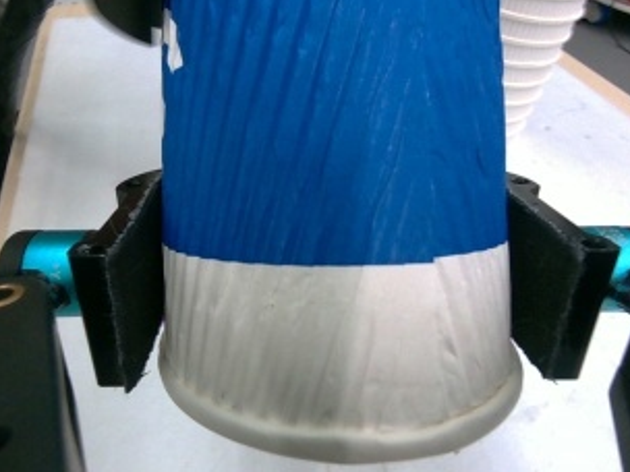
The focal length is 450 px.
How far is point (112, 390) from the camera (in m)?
0.201
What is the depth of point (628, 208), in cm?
31.5
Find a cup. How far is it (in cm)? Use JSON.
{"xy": [334, 183], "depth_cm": 6.6}
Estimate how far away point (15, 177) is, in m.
0.292
